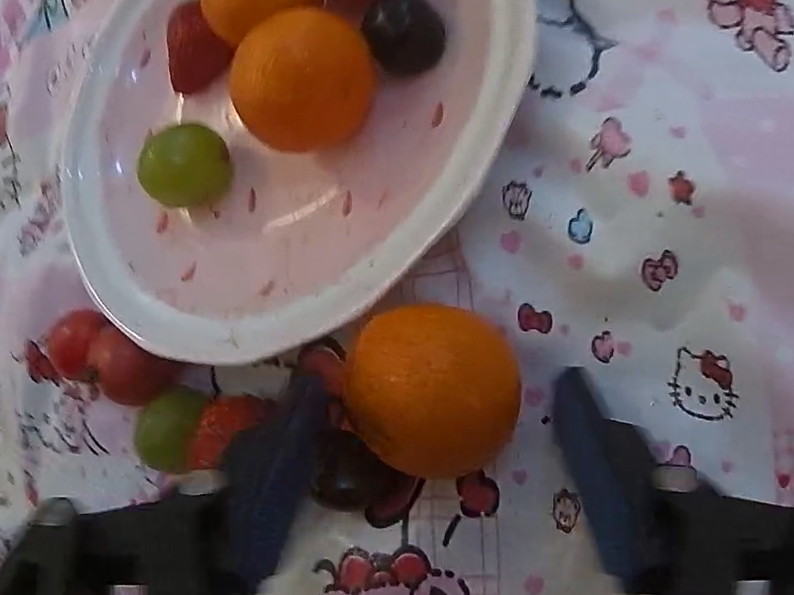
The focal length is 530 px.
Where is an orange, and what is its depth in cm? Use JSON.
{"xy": [434, 378], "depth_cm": 10.6}
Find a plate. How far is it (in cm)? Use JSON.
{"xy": [306, 240], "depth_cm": 16.0}
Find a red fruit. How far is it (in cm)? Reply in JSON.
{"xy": [198, 57], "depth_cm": 17.5}
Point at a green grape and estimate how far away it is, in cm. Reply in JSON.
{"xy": [184, 159], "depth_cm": 16.0}
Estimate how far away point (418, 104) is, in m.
0.155
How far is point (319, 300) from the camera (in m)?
0.134
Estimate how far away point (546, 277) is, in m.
0.127
